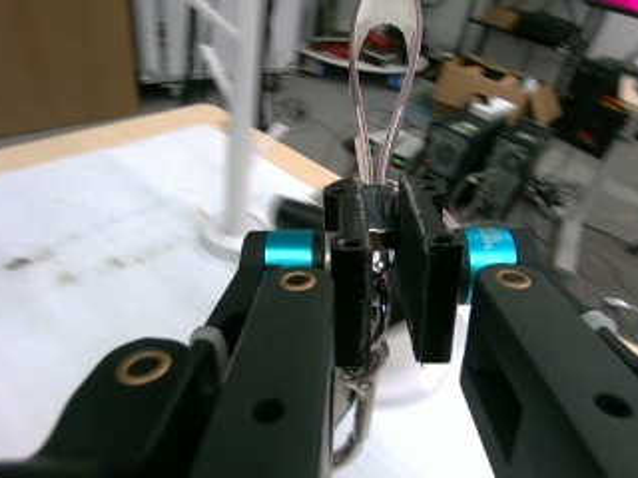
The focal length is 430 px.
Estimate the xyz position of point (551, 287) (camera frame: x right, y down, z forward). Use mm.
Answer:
(38, 8, 69)

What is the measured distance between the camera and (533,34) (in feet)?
8.245

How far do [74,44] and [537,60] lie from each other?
255.9 cm

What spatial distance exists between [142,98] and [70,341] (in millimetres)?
2073

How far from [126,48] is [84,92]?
9.87 inches

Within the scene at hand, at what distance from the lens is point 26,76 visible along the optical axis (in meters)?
1.675

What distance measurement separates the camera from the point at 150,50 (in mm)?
1945

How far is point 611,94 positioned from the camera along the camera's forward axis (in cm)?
222.3

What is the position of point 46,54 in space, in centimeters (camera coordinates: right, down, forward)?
(-101.8, -69.3, 167.7)

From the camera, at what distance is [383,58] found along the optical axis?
2692mm

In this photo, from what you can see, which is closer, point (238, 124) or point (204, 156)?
point (238, 124)

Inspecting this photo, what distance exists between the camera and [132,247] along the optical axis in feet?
1.296

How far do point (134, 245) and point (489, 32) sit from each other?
122.76 inches

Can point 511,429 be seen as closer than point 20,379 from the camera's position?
Yes

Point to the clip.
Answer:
[361, 397]

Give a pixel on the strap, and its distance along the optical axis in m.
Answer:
(381, 90), 2.707 m

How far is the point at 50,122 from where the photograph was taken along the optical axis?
1.820m

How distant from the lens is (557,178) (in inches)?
80.27

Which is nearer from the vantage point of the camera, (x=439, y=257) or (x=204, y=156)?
(x=439, y=257)
